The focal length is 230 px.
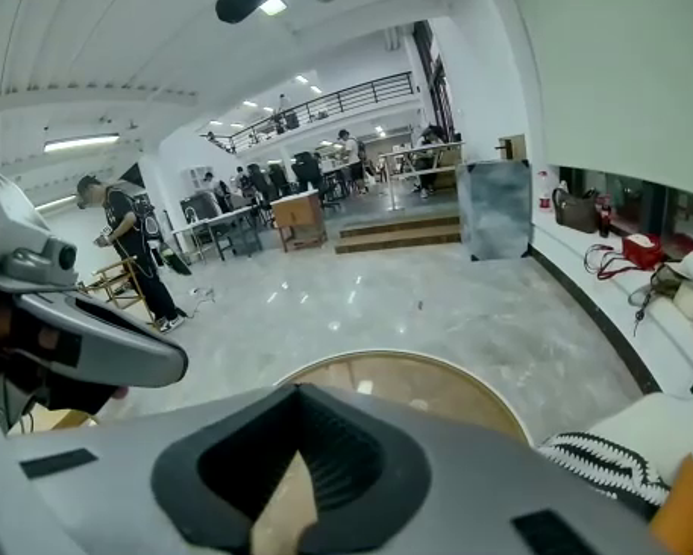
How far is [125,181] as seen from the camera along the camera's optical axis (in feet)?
12.757

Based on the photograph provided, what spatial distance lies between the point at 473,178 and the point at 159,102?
391.7cm

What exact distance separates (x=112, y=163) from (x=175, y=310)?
4.560m

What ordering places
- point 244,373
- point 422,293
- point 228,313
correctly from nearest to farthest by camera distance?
point 244,373
point 422,293
point 228,313

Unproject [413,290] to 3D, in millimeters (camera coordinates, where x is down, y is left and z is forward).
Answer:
(96, -493, 1699)

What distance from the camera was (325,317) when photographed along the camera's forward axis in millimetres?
1583

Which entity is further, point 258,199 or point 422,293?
point 258,199

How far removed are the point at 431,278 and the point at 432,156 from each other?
101.02 inches

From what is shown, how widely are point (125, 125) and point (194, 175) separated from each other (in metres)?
1.983

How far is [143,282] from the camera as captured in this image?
1480mm

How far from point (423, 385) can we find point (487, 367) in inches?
25.23

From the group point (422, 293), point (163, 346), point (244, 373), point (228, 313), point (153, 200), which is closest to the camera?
point (163, 346)

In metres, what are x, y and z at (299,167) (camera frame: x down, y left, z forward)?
(-1.812, 0.728, 3.464)

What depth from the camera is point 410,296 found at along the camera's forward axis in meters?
1.639

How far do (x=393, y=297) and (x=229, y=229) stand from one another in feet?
10.305

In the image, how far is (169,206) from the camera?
11.847 feet

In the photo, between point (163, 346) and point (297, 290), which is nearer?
point (163, 346)

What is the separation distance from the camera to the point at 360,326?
1.426 m

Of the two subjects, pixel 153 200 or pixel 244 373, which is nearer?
pixel 244 373

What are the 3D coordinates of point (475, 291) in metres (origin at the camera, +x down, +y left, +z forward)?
(0.100, -0.886, 1.519)

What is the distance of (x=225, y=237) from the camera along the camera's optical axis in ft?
12.342

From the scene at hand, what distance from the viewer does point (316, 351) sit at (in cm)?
128.2

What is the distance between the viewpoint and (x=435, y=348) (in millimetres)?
1157
